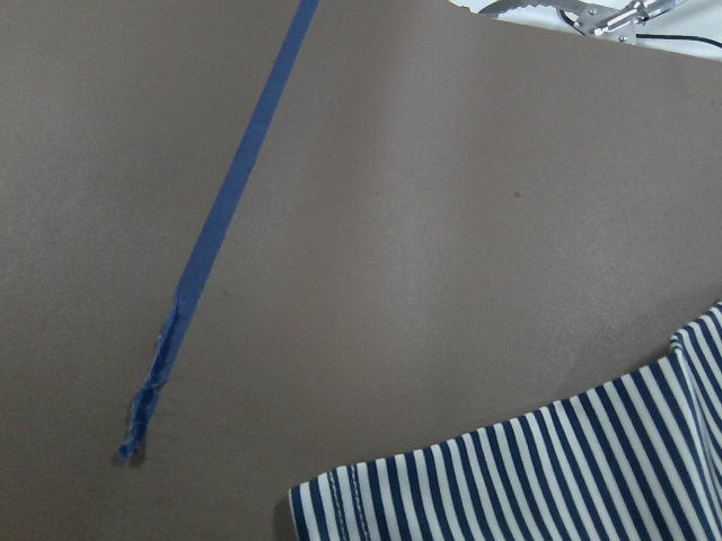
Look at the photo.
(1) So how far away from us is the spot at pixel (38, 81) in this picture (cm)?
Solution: The camera is 25.3 cm from the spot at pixel (38, 81).
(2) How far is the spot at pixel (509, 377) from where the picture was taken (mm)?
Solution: The camera is 193 mm from the spot at pixel (509, 377).
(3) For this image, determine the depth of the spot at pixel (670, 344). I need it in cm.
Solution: Its depth is about 18.3 cm.
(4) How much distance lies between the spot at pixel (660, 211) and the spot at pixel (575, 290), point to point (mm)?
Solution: About 61 mm apart.
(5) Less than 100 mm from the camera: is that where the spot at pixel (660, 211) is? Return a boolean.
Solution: false
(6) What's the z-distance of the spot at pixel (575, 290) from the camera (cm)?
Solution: The spot at pixel (575, 290) sits about 21.1 cm away.
